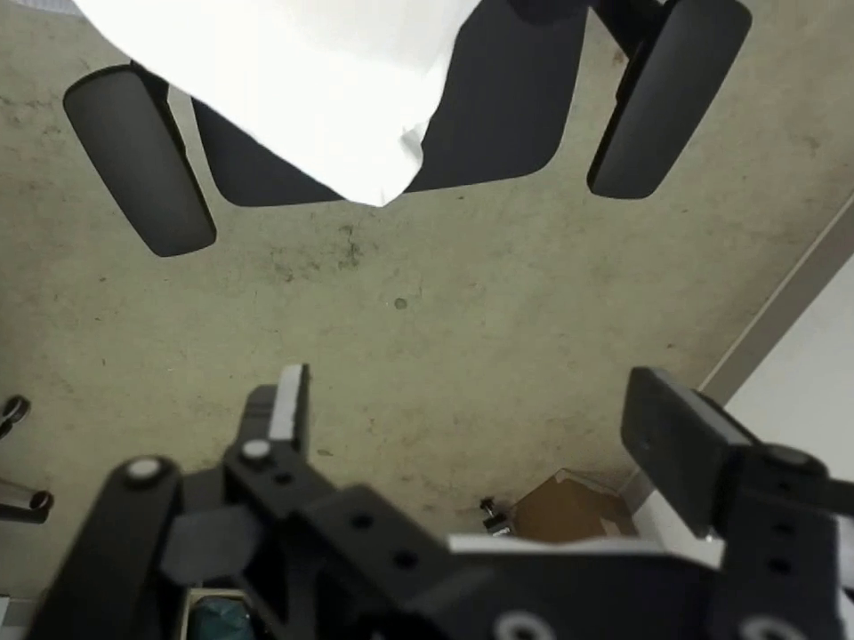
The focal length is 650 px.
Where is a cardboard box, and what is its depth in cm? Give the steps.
Position in the image: (570, 509)
Edges: (512, 511), (623, 500)
Size in the image = √((623 − 512)² + (511 − 500)²) = 112 px
True size ≈ 40.7 cm
Distance = focal length × true size / size in the image = 650 × 40.7 / 112 = 236.2 cm
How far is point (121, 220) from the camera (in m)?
1.541
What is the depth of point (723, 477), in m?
0.125
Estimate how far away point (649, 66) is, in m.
0.650
